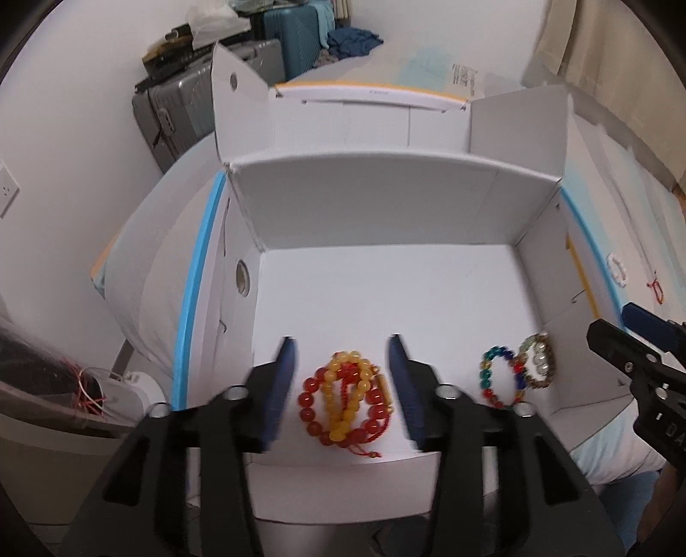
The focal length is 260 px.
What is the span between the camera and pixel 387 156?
18.9 cm

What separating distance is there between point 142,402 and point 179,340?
33.42 inches

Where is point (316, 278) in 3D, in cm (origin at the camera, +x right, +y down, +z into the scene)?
(-2.5, -0.3, 27.0)

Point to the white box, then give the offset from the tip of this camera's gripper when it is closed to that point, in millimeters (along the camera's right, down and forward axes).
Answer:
(386,214), offset (44, -100, 116)

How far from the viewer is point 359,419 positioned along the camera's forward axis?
20.5 cm

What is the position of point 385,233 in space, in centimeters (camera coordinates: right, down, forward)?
(4.7, -5.1, 27.4)

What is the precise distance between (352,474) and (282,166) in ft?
0.862

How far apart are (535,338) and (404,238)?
19.1 cm

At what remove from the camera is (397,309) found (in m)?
0.256

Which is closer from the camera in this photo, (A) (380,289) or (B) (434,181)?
(B) (434,181)

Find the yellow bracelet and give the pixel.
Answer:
(346, 393)

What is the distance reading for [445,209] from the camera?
0.243 metres

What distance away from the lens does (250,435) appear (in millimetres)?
60

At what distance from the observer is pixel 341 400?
20.6 cm

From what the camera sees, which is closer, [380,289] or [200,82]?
[380,289]

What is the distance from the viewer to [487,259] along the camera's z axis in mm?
286

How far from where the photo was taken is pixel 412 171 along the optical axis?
203 mm

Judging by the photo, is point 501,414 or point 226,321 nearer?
point 501,414

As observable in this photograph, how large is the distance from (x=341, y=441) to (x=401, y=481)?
6.7 centimetres
